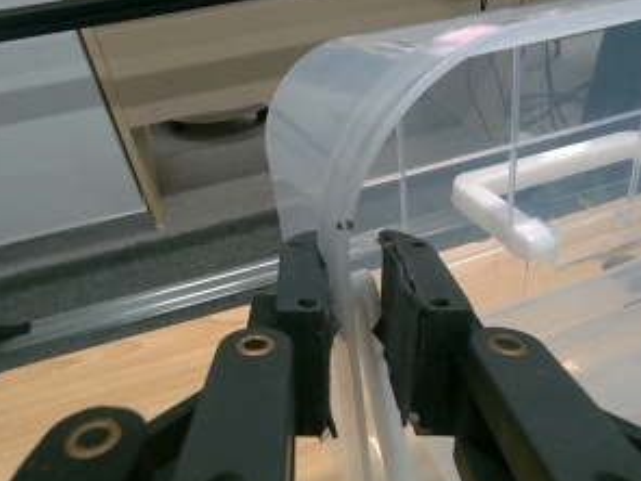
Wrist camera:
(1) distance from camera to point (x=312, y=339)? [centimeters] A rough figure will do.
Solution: 8 cm
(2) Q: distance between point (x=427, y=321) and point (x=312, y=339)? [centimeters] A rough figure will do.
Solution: 2 cm
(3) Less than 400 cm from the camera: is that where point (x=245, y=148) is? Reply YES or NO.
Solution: YES
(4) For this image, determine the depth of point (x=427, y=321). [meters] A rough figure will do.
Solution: 0.08 m
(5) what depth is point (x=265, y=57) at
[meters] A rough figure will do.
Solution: 1.25 m
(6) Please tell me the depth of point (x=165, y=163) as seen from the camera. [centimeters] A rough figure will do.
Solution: 170 cm
